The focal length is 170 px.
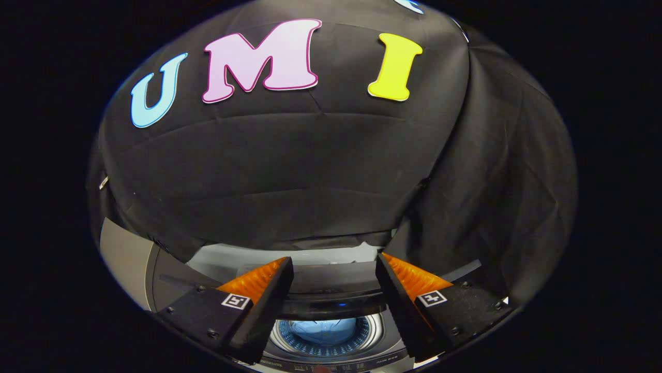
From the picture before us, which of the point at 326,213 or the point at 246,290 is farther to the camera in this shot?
the point at 326,213

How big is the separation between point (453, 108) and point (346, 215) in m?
0.75

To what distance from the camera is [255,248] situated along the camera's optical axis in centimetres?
92.6

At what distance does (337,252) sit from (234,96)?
113.0cm

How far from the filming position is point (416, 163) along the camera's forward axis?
26.08 inches

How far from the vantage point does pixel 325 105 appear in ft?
1.44

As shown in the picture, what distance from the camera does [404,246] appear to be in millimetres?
941

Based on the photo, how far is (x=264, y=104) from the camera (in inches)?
15.58

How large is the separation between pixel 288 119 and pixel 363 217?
64.9 centimetres

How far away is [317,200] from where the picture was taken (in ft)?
2.35

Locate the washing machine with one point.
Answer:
[331, 305]

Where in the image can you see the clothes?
[325,330]

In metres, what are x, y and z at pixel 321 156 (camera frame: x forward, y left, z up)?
(0.566, 0.044, 0.146)

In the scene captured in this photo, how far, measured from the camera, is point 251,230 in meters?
0.79

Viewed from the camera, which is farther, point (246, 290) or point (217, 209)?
point (217, 209)

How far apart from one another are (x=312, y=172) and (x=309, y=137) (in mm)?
155

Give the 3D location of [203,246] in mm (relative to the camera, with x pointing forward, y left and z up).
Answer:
(946, 998, -466)

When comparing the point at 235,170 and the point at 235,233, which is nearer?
the point at 235,170

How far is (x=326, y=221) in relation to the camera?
84.0cm
